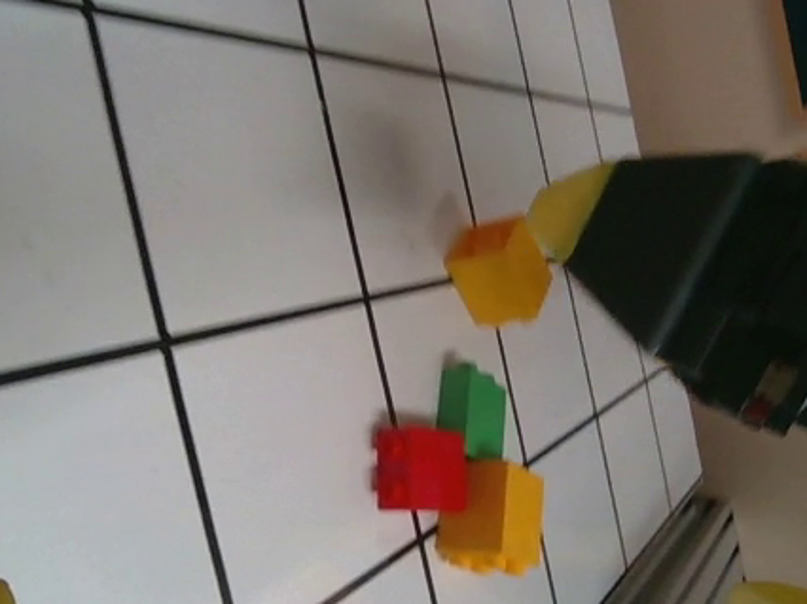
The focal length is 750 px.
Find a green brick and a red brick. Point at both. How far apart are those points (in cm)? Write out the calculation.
Green brick: pixel (472, 408), depth: about 32.3 cm
Red brick: pixel (419, 466), depth: about 28.8 cm
Gap across the image: about 3.2 cm
Depth gap = 32.3 - 28.8 = 3.5 cm
Total distance = sqrt(gap across the image^2 + depth gap^2) = sqrt(3.2^2 + 3.5^2) = 4.7 cm
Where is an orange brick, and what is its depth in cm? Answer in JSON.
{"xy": [491, 515], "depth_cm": 30.1}
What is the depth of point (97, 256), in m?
0.209
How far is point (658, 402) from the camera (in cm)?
55.1
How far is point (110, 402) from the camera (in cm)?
20.6
